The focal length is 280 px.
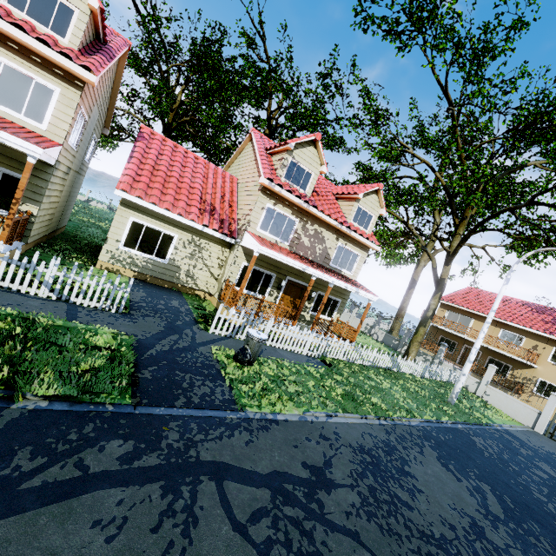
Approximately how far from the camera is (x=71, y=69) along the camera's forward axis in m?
8.58

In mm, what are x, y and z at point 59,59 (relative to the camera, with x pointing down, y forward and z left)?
(-6558, 8344, 6558)

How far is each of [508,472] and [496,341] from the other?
68.6ft

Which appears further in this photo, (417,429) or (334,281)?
(334,281)

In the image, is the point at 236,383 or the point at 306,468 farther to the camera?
the point at 236,383

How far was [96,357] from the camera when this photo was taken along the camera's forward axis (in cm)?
569

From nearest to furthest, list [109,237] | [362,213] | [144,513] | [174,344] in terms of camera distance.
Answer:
[144,513]
[174,344]
[109,237]
[362,213]

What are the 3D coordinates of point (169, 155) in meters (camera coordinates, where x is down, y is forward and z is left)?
(-5.89, 13.33, 5.19)

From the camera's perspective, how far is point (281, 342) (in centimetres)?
1127

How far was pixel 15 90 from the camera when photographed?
27.7 ft

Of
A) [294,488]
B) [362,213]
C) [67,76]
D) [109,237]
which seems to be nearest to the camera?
[294,488]

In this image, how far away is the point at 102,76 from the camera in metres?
11.1

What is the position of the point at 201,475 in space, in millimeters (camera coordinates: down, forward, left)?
(2874, 4043, 1105)

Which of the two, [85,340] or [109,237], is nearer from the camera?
[85,340]

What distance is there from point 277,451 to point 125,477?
2.67m

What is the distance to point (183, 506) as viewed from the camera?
350 cm

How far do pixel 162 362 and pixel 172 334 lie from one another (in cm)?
177

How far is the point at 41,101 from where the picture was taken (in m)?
8.77

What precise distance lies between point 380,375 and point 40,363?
12.9 m

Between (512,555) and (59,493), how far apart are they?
24.6 ft

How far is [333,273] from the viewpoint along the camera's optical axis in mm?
14828

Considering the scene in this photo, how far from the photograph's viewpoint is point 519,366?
84.9 feet

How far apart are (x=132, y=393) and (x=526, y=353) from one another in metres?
33.3
